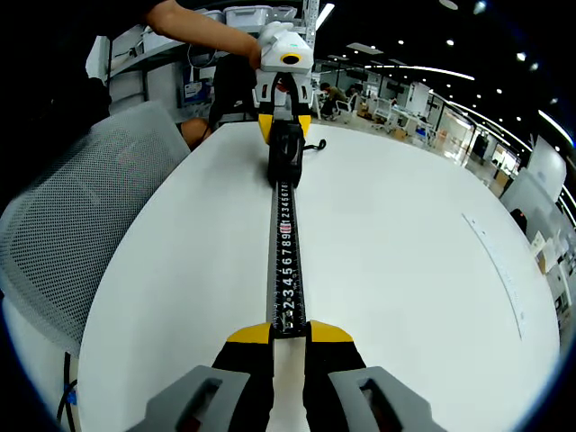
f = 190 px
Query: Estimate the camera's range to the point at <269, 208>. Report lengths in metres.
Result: 0.222
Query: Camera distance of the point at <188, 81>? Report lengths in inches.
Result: 61.9
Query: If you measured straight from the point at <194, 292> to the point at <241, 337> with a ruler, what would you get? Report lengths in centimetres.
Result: 7.9
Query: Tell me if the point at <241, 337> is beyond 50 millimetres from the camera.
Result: Yes.
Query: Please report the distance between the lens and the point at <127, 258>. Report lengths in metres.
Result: 0.147
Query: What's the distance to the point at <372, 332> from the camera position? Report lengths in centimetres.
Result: 12.7
